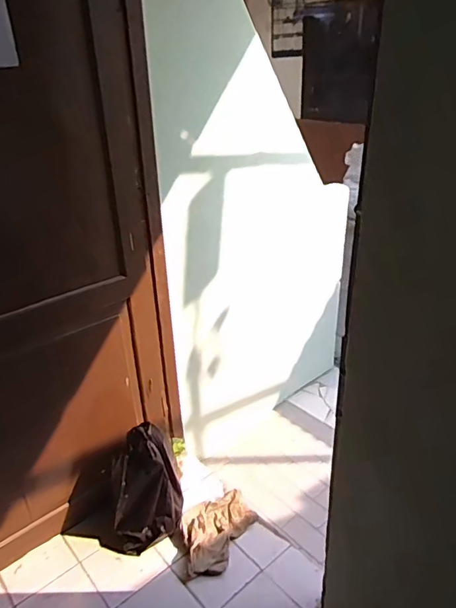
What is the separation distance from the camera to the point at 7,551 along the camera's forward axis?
1.472 m

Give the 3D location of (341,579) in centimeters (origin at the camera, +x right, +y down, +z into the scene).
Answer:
(28.7, 69.8, 119.6)

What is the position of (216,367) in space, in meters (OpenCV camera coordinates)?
(-0.051, 0.281, 2.081)

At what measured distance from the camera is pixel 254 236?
201.0 centimetres

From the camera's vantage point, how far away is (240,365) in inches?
86.60

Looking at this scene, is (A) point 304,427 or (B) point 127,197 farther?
(A) point 304,427

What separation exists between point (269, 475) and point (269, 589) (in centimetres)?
66.8

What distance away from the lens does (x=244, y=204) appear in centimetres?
189.2

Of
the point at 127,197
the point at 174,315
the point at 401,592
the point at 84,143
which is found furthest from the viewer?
the point at 174,315

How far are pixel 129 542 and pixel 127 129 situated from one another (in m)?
1.303

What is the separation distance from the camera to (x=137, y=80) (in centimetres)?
134.4

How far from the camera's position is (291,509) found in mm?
1925

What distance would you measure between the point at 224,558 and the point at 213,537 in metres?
0.076

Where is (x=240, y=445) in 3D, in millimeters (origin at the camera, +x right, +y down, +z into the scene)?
(60, 661, 2205)

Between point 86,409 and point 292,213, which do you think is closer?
point 86,409

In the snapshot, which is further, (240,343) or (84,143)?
(240,343)

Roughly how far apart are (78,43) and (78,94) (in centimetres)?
11.9

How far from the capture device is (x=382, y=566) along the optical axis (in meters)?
1.063

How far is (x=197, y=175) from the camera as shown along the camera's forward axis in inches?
64.94

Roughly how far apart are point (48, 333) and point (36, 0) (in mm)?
893

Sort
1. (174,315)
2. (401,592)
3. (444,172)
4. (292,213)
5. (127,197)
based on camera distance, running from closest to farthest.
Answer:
(444,172)
(401,592)
(127,197)
(174,315)
(292,213)

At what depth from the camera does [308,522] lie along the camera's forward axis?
1843 mm

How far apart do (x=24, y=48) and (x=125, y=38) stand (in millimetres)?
282
